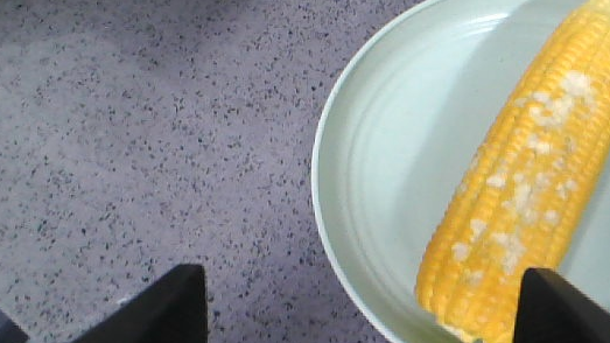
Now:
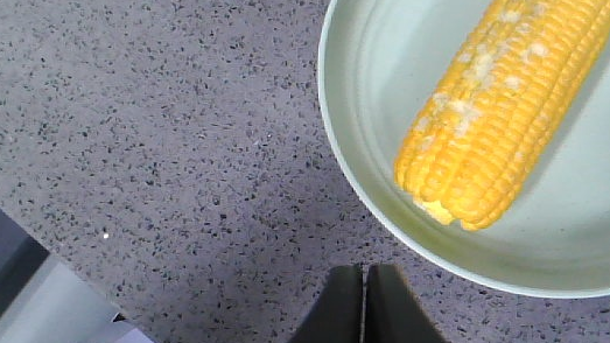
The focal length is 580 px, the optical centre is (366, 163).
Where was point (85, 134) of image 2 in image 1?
[84, 231]
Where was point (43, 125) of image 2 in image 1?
[43, 221]
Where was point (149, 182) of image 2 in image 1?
[145, 279]
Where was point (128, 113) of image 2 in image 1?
[127, 210]
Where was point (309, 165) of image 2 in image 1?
[303, 261]
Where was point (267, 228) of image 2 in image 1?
[260, 325]
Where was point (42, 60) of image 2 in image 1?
[45, 157]
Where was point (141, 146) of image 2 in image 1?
[138, 242]
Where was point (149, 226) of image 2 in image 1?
hidden
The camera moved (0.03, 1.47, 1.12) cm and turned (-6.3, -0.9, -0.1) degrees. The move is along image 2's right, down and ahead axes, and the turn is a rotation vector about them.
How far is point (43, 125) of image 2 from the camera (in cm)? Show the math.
In image 1: (43, 221)
Lens distortion: small
With the camera's turn undone = (43, 221) rotated by (6.3, 0.9, 0.1) degrees = (56, 156)
Parallax in y = 156 - 125 = 31 px
Pixels from centre = 156 - 163 = -7 px
Depth = (focal length * move down - pixels from centre * move ahead) / parallax = (580 * 1.47 - (-7) * 1.12) / 31 = (852.6 - (-7.84)) / 31 = 860.44 / 31 = 27.8 cm
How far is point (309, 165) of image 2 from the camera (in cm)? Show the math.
In image 1: (303, 261)
Lens distortion: small
With the camera's turn undone = (303, 261) rotated by (6.3, 0.9, 0.1) degrees = (313, 196)
Parallax in y = 196 - 165 = 31 px
Pixels from centre = 196 - 163 = 33 px
Depth = (focal length * move down - pixels from centre * move ahead) / parallax = (580 * 1.47 - 33 * 1.12) / 31 = (852.6 - 36.96) / 31 = 815.64 / 31 = 26.3 cm
